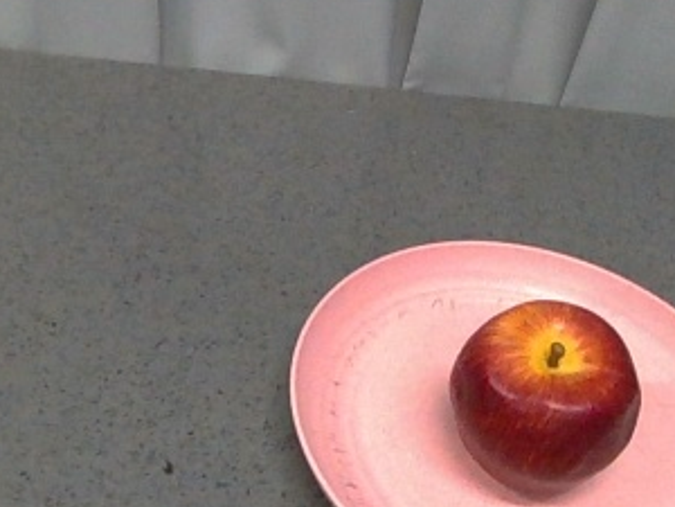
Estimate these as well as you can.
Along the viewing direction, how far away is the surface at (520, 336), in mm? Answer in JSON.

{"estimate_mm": 409}

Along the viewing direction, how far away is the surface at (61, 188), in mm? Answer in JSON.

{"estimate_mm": 584}

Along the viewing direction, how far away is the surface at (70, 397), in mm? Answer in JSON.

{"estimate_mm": 450}

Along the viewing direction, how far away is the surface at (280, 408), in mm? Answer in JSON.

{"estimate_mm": 461}

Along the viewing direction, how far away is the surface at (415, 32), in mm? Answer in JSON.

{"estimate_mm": 703}

